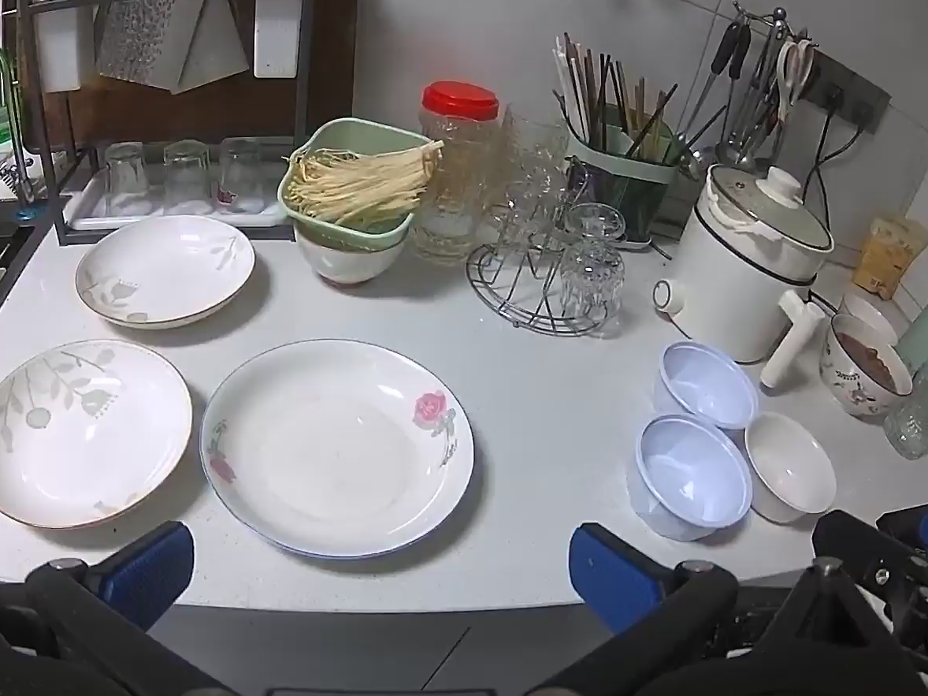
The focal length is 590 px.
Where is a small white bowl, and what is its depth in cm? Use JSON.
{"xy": [790, 466], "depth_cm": 48.8}
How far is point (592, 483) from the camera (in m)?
0.466
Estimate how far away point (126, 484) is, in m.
0.400
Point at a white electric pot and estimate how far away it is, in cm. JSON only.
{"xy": [751, 259], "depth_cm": 51.8}
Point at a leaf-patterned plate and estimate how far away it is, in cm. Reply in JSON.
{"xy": [81, 433], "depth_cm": 42.7}
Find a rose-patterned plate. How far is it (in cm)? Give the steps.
Location: (339, 446)
Edge pixels: (200, 435), (474, 464)
Size in the image = √((474 - 200)² + (464 - 435)²) = 276 px
Actual size ≈ 19.8 cm
Depth = focal length × actual size / size in the image = 590 × 19.8 / 276 = 42.3 cm
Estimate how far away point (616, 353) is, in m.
0.586
